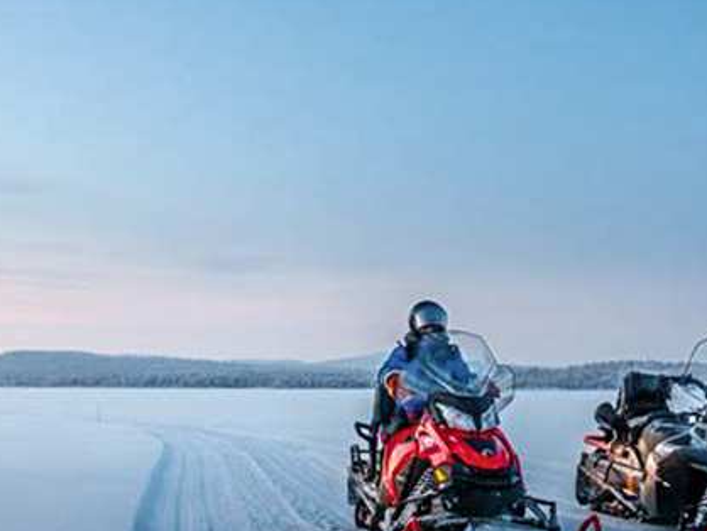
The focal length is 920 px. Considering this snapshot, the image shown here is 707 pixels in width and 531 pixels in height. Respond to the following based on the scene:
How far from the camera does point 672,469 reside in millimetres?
7779

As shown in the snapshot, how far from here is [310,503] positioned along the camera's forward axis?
1020cm

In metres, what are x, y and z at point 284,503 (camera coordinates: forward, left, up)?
(10.17, 0.76, -2.66)

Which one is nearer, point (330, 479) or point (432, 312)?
point (432, 312)

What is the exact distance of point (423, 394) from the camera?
769cm

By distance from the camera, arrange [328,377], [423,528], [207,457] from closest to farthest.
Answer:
1. [423,528]
2. [207,457]
3. [328,377]

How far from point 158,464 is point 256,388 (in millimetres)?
58545

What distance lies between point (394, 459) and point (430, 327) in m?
1.28

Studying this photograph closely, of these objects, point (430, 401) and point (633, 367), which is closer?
point (430, 401)

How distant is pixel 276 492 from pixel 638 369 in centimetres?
458

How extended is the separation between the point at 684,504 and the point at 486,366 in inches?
81.5

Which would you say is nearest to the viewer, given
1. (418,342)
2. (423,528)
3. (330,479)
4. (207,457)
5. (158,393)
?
(423,528)

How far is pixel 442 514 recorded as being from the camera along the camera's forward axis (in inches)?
265

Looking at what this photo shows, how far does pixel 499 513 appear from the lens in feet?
22.4

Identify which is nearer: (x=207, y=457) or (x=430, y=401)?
(x=430, y=401)

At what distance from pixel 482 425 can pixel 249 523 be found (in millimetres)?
2829

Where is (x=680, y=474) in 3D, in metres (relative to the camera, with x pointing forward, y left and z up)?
(7.71, -2.81, -1.80)

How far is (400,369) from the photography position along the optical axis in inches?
315

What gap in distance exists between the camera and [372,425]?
8.39m

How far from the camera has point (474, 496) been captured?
6.76 meters

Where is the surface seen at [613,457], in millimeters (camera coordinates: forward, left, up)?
(8875, -2560, -1902)

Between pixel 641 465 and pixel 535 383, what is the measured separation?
2454 inches

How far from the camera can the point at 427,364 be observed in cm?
780
